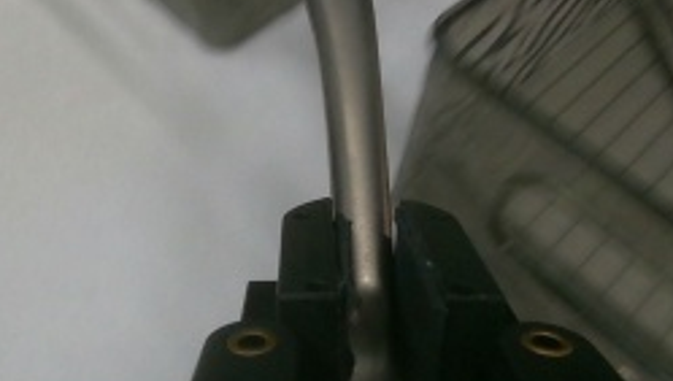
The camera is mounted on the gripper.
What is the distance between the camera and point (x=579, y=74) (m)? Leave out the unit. 0.235
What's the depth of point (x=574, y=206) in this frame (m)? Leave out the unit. 0.130
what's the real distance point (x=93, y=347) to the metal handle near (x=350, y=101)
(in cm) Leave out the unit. 11.8
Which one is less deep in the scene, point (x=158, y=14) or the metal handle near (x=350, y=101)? metal handle near (x=350, y=101)
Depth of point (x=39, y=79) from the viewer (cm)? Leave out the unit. 21.8
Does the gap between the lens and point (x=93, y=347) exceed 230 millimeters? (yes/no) No.
